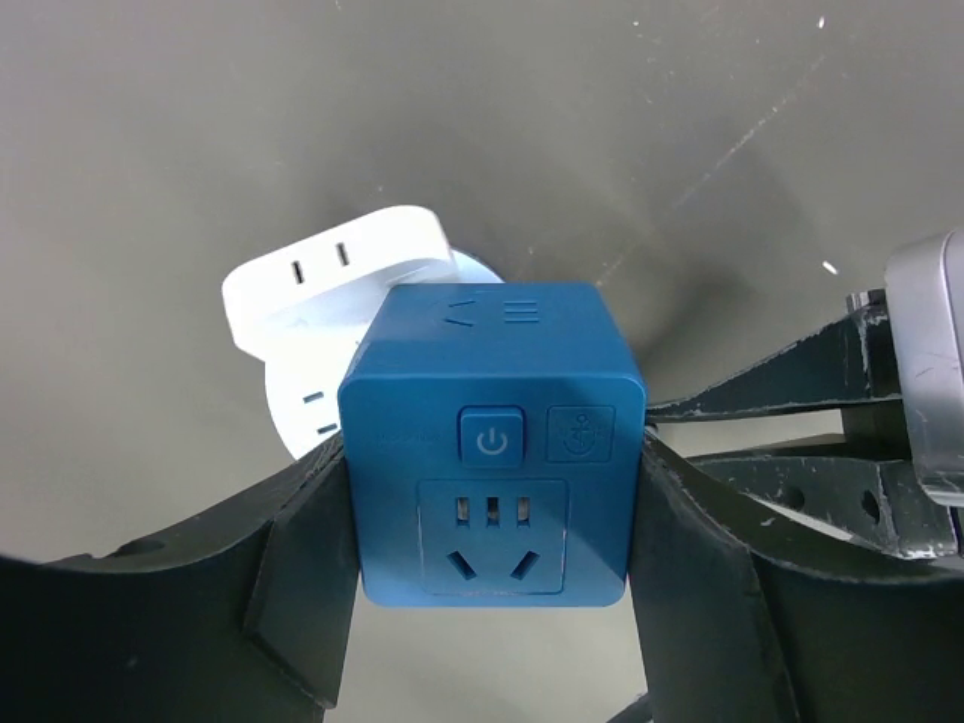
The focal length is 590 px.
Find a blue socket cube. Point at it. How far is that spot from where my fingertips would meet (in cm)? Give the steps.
Where the fingertips would meet: pixel (493, 438), depth ≈ 14.9 cm
Blue socket cube: pixel (490, 445), depth ≈ 11.1 cm
Forward = object depth - fingertip depth = 11.1 - 14.9 = -3.8 cm
Right of the fingertips ≈ -0.1 cm
Down from the fingertips ≈ -0.4 cm
Straight-line distance = √(forward² + right² + down²) = √((-3.8)² + (-0.1)² + (-0.4)²) = 3.8 cm
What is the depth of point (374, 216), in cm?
15.0
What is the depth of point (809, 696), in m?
0.061
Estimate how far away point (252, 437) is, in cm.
25.5
